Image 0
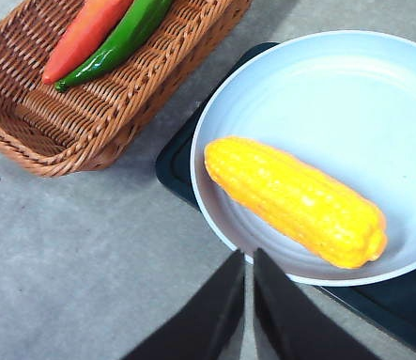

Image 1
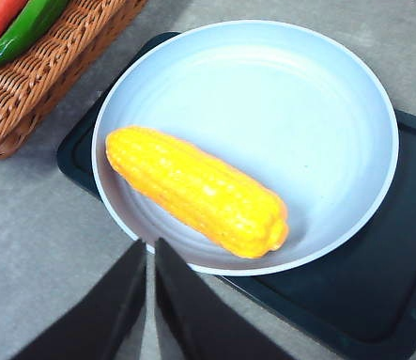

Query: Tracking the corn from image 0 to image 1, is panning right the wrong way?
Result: Yes
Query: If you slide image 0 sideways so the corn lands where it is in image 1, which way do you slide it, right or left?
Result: Left
